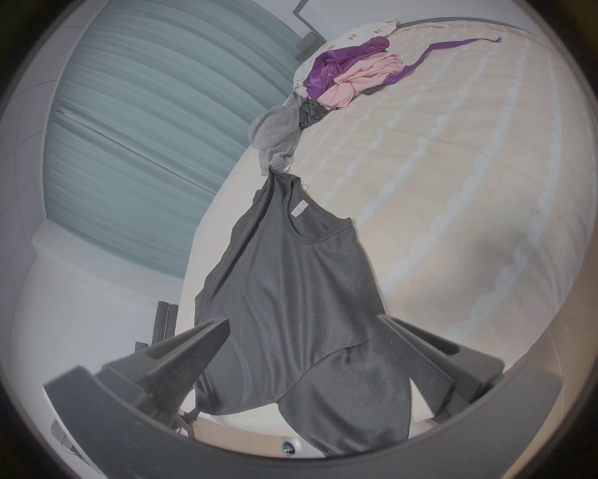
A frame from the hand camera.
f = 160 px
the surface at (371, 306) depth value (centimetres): 13.8
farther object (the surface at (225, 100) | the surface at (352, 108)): surface at (225, 100)
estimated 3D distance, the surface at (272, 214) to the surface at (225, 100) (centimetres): 144.9
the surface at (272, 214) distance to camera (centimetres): 34.1
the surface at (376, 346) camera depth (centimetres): 11.8
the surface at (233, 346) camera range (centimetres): 27.6
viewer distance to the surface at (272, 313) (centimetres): 23.2
